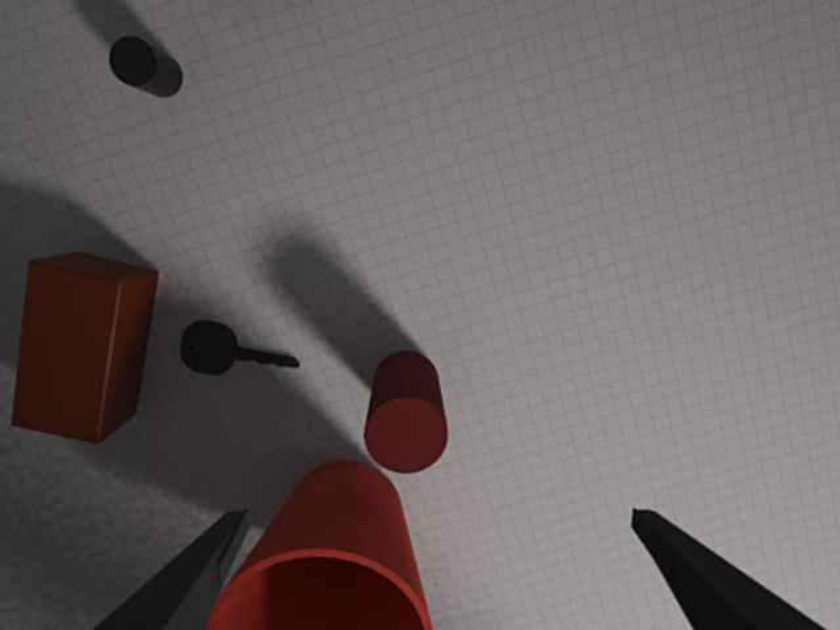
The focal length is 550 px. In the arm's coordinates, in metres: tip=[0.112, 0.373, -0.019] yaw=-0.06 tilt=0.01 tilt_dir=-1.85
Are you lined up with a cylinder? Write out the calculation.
Cylinder: at (406, 414)
Where the gripper would land: (429, 402)
Error right in the image ≈ -0.009 m
Error up in the image ≈ -0.005 m
Image right, in the arm's axes = (cos(yaw), sin(yaw)) = (cos(-0.06), sin(-0.06)) = (0.998, -0.060)
Image up, in the arm's axes = (-sin(yaw), cos(yaw)) = (0.060, 0.998)
Move = error right × image right + error up × image up = -0.009 × (0.998, -0.060) + (-0.005) × (0.060, 0.998) = (-0.009, -0.004) m
New position = tip + move = (0.112, 0.373) + (-0.009, -0.004) = (0.103, 0.369) m
Distance to move = √((-0.009)² + (-0.004)²) = 0.010 m
Lined up (within 0.02 m)? 0.010 < 0.02, so yes
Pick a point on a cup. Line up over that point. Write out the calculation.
Cup: at (328, 587)
Where the gripper would land: (429, 402)
Error right in the image ≈ -0.047 m
Error up in the image ≈ -0.117 m
Image right, in the arm's axes = (cos(yaw), sin(yaw)) = (cos(-0.06), sin(-0.06)) = (0.998, -0.060)
Image up, in the arm's axes = (-sin(yaw), cos(yaw)) = (0.060, 0.998)
Move = error right × image right + error up × image up = -0.047 × (0.998, -0.060) + (-0.117) × (0.060, 0.998) = (-0.054, -0.114) m
New position = tip + move = (0.112, 0.373) + (-0.054, -0.114) = (0.058, 0.259) m
Distance to move = √((-0.054)² + (-0.114)²) = 0.126 m
Lined up already (within 0.02 m)? 0.126 ≥ 0.02, so no
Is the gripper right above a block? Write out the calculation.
Block: at (82, 345)
Where the gripper would land: (429, 402)
Error right in the image ≈ -0.148 m
Error up in the image ≈ 0.015 m
Image right, in the arm's axes = (cos(yaw), sin(yaw)) = (cos(-0.06), sin(-0.06)) = (0.998, -0.060)
Image up, in the arm's axes = (-sin(yaw), cos(yaw)) = (0.060, 0.998)
Move = error right × image right + error up × image up = -0.148 × (0.998, -0.060) + 0.015 × (0.060, 0.998) = (-0.147, 0.024) m
New position = tip + move = (0.112, 0.373) + (-0.147, 0.024) = (-0.035, 0.397) m
Distance to move = √((-0.147)² + 0.024²) = 0.149 m
Lined up (within 0.02 m)? 0.149 ≥ 0.02, so no
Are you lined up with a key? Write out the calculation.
Key: at (222, 349)
Where the gripper would land: (429, 402)
Error right in the image ≈ -0.099 m
Error up in the image ≈ 0.004 m
Image right, in the arm's axes = (cos(yaw), sin(yaw)) = (cos(-0.06), sin(-0.06)) = (0.998, -0.060)
Image up, in the arm's axes = (-sin(yaw), cos(yaw)) = (0.060, 0.998)
Move = error right × image right + error up × image up = -0.099 × (0.998, -0.060) + 0.004 × (0.060, 0.998) = (-0.099, 0.010) m
New position = tip + move = (0.112, 0.373) + (-0.099, 0.010) = (0.013, 0.383) m
Distance to move = √((-0.099)² + 0.010²) = 0.100 m
Lined up (within 0.02 m)? 0.100 ≥ 0.02, so no
